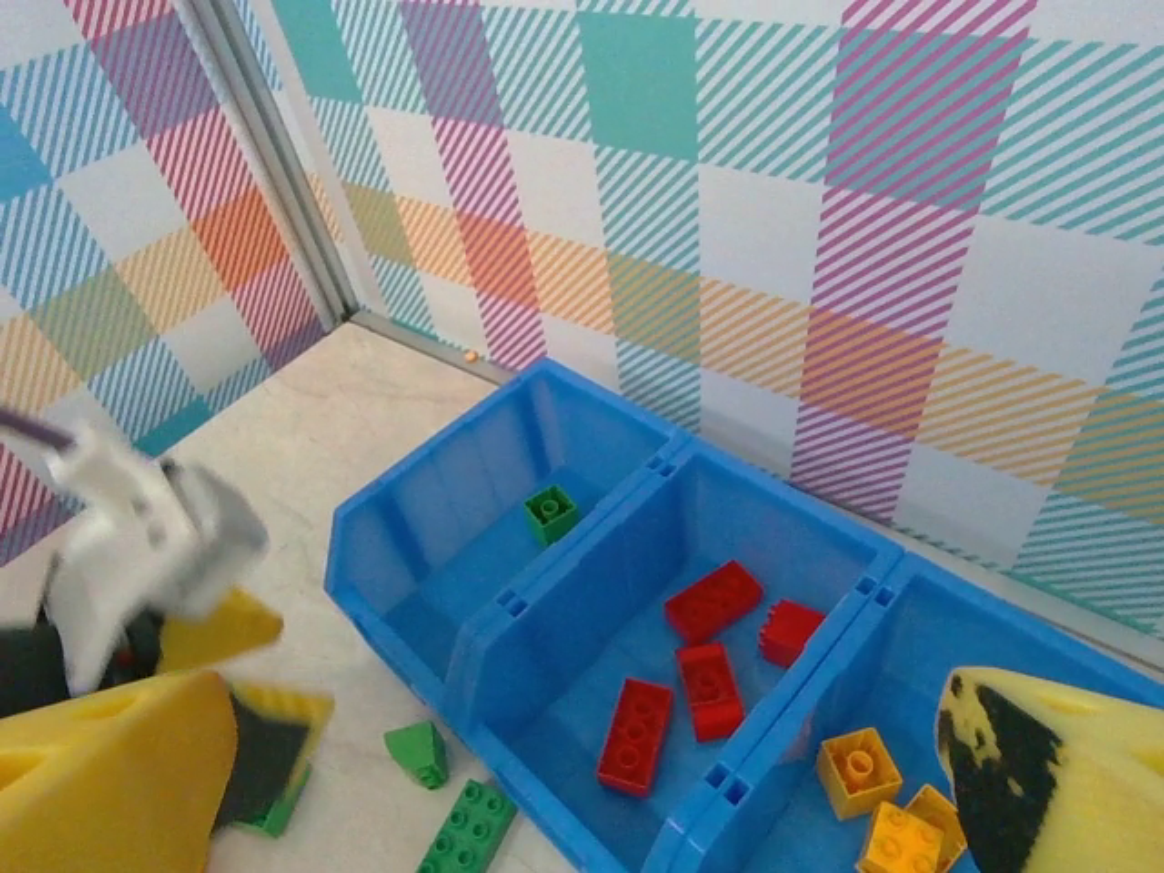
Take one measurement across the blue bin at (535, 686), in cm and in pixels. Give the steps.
Real span ≈ 24.6 cm
Edge pixels: (523, 809), (774, 478)
Apparent span = √((774 - 523)² + (809 - 478)²) = 415 px
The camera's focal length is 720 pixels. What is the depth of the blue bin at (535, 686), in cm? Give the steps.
Distance = focal length × real span / apparent span = 720 × 24.6 / 415 = 42.7 cm
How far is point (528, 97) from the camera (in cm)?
53.0
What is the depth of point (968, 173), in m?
0.378
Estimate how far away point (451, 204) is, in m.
0.668
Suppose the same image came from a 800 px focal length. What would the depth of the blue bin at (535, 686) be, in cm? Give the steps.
Distance = focal length × real span / apparent span = 800 × 24.6 / 415 = 47.4 cm
